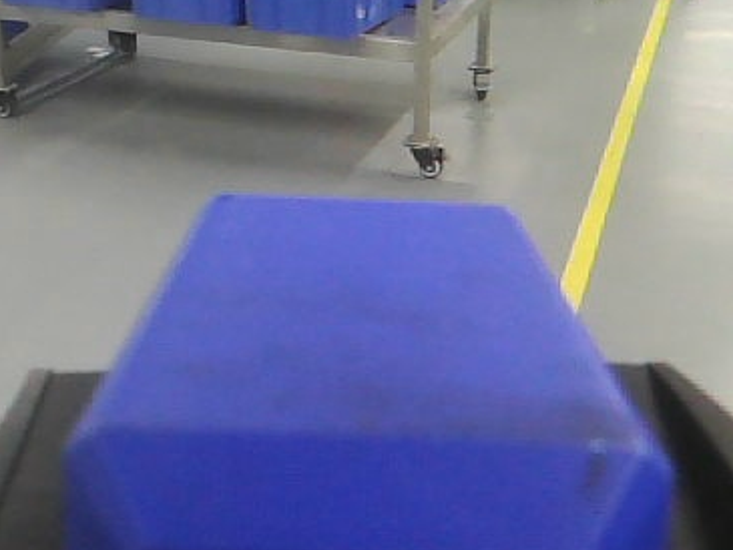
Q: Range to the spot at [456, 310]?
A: 9.0 centimetres
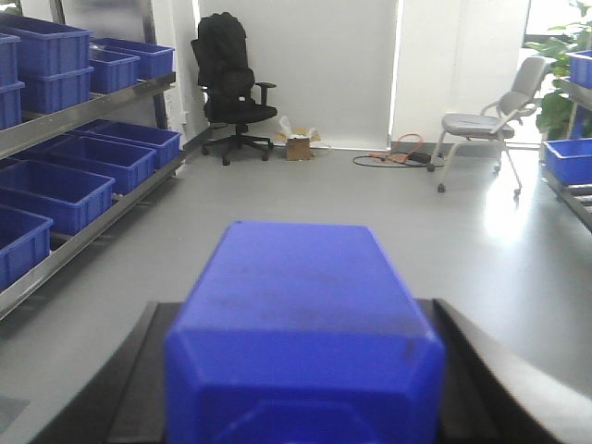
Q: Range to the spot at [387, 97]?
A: 379.6 centimetres
